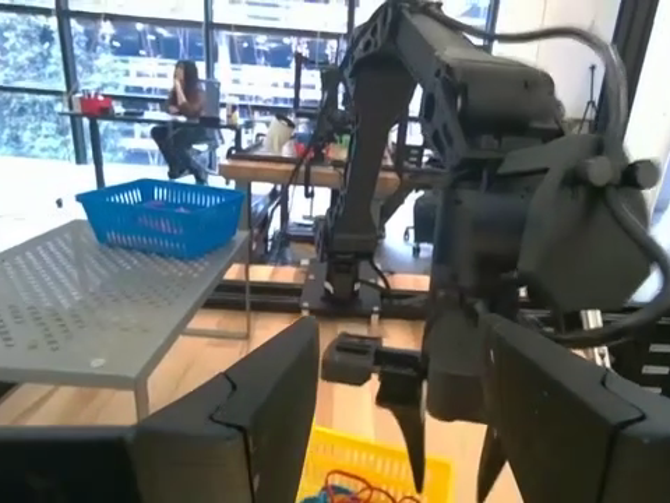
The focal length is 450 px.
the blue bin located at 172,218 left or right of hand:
Left.
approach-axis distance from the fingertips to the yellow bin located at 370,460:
21.2 centimetres.
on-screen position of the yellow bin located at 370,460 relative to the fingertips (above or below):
Below.
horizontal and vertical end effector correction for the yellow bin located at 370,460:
Left by 0.4 centimetres / down by 24.6 centimetres.
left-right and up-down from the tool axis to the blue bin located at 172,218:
Left by 20.5 centimetres / down by 6.5 centimetres.
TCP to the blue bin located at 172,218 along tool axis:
34.5 centimetres.
